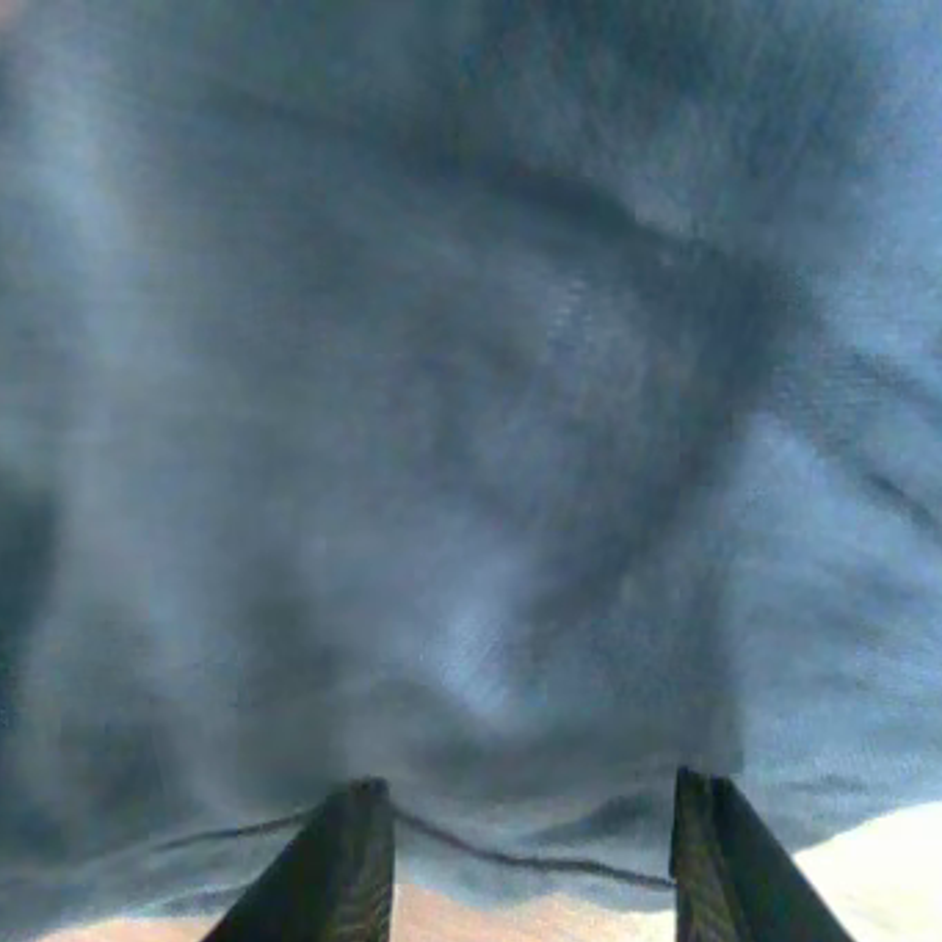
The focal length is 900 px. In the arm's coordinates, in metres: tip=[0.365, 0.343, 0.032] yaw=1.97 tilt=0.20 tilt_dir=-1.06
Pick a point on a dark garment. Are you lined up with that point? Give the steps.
Dark garment: pixel (548, 401)
Going straight down, the gripper lands at: (541, 645)
Offset right in the picture ≈ -0.001 m
Offset up in the picture ≈ 0.033 m
Picture right, in the arm's axes = (cos(yaw), sin(yaw)) = (cos(1.97), sin(1.97)) = (-0.389, 0.921)
Picture up, in the arm's axes = (-sin(yaw), cos(yaw)) = (-0.921, -0.389)
Move = offset right · picture right + offset up · picture up = -0.001 · (-0.389, 0.921) + 0.033 · (-0.921, -0.389) = (-0.030, -0.014) m
Target = tip + move = (0.365, 0.343) + (-0.030, -0.014) = (0.335, 0.329) m
Distance to move = √((-0.030)² + (-0.014)²) = 0.033 m
Lined up (within 0.02 m)? 0.033 ≥ 0.02, so no
